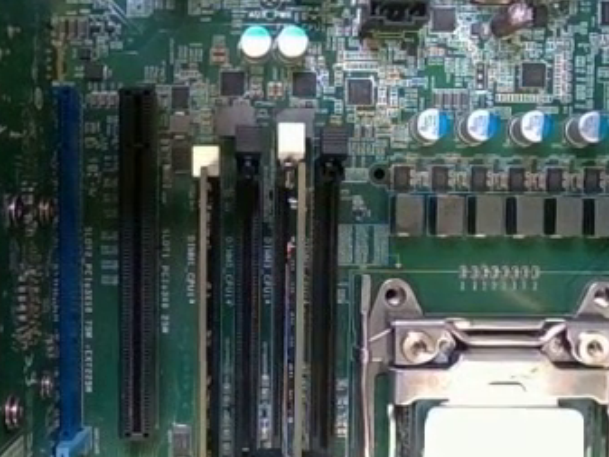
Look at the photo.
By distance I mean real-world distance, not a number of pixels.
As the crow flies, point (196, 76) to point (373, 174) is 5 centimetres.
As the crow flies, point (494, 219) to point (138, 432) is 11 centimetres.
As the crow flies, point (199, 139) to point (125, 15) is 4 centimetres.
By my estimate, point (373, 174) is 19 centimetres from the camera.
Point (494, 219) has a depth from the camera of 19 centimetres.
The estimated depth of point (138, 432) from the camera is 18 centimetres.
